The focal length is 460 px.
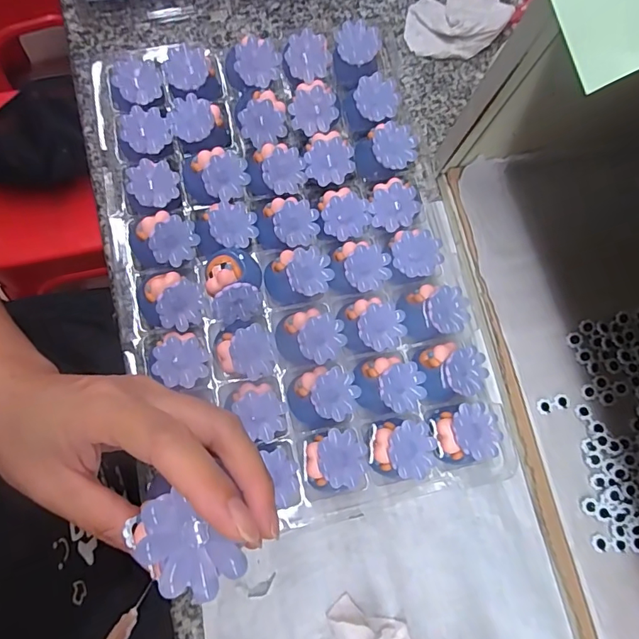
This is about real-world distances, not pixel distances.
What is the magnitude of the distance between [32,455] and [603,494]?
375mm

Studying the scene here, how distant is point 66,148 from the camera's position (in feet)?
1.952

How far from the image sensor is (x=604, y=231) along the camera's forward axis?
0.413 meters

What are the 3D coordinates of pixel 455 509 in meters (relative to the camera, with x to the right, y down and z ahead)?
(0.101, 0.142, 0.356)

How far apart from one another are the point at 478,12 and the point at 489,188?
0.634ft

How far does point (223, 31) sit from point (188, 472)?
443 millimetres

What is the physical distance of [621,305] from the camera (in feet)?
1.298

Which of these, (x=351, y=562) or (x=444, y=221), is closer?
(x=351, y=562)

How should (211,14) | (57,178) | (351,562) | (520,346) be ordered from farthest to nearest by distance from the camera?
1. (57,178)
2. (211,14)
3. (520,346)
4. (351,562)

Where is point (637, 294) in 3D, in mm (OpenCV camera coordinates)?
(262, -21, 400)

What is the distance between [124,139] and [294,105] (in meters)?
0.136

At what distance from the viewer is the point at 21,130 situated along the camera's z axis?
0.587 metres

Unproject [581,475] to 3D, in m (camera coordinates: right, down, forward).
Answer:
(0.194, 0.116, 0.359)

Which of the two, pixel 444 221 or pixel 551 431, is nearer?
pixel 551 431

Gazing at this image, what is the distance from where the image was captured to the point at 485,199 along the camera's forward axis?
0.399 meters

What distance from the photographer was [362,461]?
31.6 centimetres

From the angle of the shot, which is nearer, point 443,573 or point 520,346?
point 443,573

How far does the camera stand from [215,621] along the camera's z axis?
12.59 inches

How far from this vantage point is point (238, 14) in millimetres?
443

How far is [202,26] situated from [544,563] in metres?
0.545

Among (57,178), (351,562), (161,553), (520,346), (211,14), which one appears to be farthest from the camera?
(57,178)

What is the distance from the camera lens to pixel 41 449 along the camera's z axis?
16.4 centimetres

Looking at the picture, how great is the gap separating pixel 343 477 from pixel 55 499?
0.187 metres
